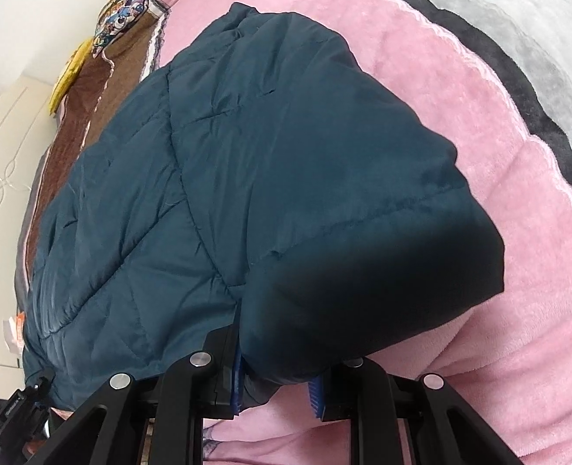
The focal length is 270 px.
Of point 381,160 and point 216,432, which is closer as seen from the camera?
point 381,160

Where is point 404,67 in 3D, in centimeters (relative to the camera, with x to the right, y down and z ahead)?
(7.9, -11.1, 14.5)

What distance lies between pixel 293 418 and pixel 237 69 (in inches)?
8.40

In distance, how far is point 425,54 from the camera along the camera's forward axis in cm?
13.9

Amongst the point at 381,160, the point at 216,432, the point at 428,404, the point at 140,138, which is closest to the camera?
the point at 428,404

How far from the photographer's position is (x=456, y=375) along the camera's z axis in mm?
95

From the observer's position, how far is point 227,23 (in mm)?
196

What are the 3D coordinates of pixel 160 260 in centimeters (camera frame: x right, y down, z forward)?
(-6.9, 1.5, 13.8)

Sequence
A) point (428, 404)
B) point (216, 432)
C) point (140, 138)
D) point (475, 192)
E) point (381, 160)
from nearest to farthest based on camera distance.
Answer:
1. point (428, 404)
2. point (381, 160)
3. point (475, 192)
4. point (216, 432)
5. point (140, 138)

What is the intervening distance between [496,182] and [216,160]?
0.487 ft

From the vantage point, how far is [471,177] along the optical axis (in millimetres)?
112

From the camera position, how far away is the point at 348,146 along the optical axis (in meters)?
0.097

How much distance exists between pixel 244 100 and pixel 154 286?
0.384 feet

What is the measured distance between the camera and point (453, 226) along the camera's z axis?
5.7cm

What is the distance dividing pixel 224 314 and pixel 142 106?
0.180m

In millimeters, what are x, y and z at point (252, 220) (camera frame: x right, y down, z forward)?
(-15, -6, 124)

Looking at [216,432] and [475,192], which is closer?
[475,192]

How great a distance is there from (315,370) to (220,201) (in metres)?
0.092

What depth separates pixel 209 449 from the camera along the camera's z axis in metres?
0.143

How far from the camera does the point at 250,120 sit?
139mm

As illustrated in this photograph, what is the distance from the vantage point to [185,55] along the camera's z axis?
0.635 ft

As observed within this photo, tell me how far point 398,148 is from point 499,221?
0.071m

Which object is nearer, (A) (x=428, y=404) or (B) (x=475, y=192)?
(A) (x=428, y=404)
